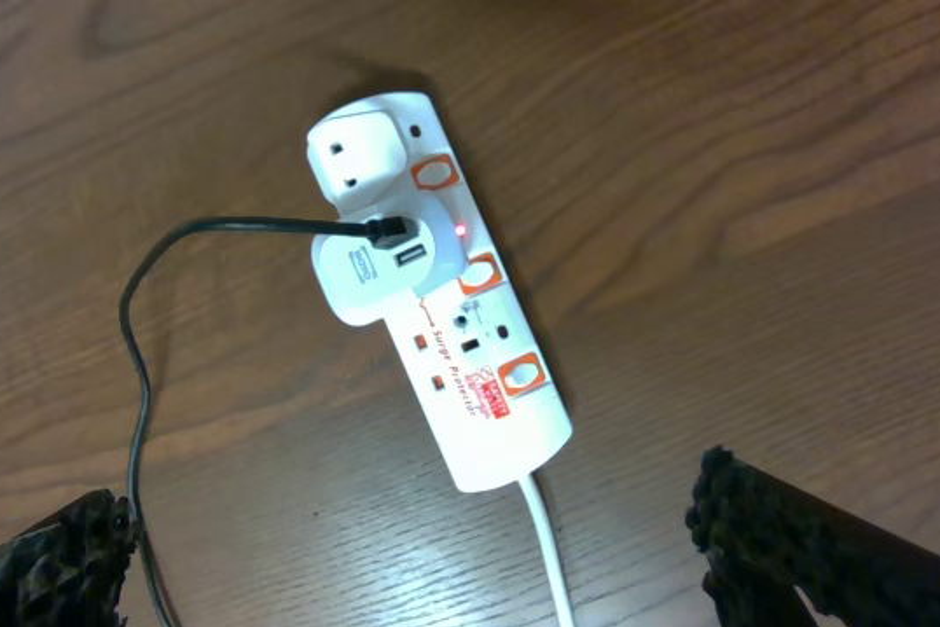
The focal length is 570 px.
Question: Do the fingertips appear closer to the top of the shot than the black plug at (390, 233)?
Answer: no

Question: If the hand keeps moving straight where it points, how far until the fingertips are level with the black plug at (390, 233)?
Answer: 0.168 m

